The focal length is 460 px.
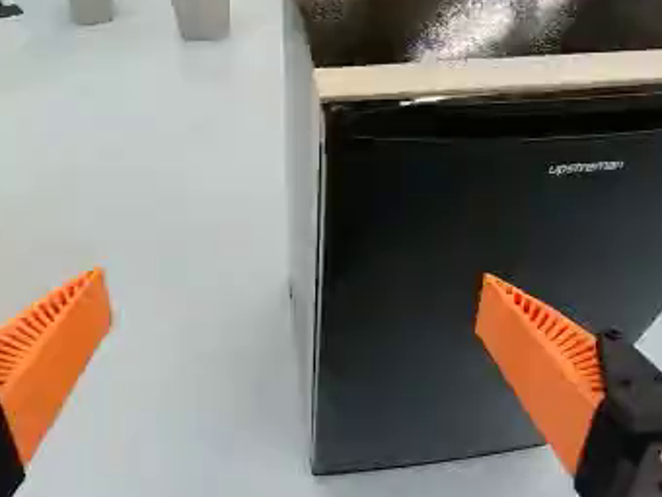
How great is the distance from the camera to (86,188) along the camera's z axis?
1.436m

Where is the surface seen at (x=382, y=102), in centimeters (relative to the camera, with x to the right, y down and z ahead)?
(4.2, -12.0, 37.3)

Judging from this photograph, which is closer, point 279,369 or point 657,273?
point 657,273

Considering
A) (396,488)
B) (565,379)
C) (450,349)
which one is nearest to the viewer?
(565,379)

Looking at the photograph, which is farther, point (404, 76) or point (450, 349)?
point (450, 349)

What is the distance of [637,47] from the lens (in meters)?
0.449

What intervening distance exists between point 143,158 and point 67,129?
1.267 feet

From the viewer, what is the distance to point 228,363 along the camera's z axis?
1074 mm

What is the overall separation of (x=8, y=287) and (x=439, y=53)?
1238mm

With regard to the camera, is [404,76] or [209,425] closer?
[404,76]

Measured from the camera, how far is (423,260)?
0.493m

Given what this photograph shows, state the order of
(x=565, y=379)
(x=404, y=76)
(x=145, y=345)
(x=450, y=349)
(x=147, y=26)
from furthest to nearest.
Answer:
(x=147, y=26) → (x=145, y=345) → (x=450, y=349) → (x=404, y=76) → (x=565, y=379)

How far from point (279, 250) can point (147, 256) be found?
364 mm

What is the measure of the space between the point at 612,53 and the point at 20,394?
52.3 centimetres

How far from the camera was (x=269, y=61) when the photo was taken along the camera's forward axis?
79.97 inches

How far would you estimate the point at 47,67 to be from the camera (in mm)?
1957

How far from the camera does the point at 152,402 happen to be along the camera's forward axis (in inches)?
39.67

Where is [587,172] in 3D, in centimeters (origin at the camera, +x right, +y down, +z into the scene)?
(23.2, -7.0, 43.1)

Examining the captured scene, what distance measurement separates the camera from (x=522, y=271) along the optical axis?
1.754 feet

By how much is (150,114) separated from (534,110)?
1.642 meters

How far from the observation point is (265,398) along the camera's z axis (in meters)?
1.031

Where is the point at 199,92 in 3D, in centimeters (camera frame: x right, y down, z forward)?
(-54.8, -64.7, 183.6)

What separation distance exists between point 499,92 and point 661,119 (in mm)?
144
